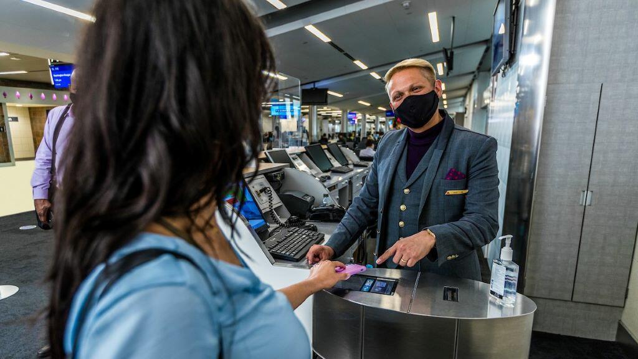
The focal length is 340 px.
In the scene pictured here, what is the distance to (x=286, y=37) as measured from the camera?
8844mm

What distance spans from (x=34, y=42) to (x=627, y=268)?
29.0ft

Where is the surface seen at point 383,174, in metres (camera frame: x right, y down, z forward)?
(0.30, -0.03, 1.62)

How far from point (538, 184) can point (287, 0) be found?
572cm

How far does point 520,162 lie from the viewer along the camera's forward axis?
299 centimetres

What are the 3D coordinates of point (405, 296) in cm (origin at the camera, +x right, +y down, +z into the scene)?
(31, 42, 124)

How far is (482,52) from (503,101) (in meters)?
9.47

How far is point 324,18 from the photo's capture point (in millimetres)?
7895

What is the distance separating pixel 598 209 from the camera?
2533 millimetres

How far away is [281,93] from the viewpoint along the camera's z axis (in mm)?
10430

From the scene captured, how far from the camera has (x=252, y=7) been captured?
52 centimetres

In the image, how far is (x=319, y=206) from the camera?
2.38 metres

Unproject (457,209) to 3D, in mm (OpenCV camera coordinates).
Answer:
(584, 127, 1445)

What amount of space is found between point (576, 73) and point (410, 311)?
2.40 m

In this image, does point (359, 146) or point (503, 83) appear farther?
point (359, 146)

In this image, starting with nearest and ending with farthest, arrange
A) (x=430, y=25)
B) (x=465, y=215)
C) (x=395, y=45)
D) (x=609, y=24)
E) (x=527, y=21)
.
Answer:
1. (x=465, y=215)
2. (x=609, y=24)
3. (x=527, y=21)
4. (x=430, y=25)
5. (x=395, y=45)

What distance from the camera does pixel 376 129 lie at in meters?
44.2

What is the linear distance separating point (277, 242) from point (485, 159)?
1.03m

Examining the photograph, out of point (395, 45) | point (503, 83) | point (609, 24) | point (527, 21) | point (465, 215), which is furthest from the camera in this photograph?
point (395, 45)

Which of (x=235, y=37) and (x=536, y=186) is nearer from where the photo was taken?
(x=235, y=37)

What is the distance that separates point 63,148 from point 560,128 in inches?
119

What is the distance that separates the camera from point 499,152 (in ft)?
13.5

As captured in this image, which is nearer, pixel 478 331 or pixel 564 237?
pixel 478 331
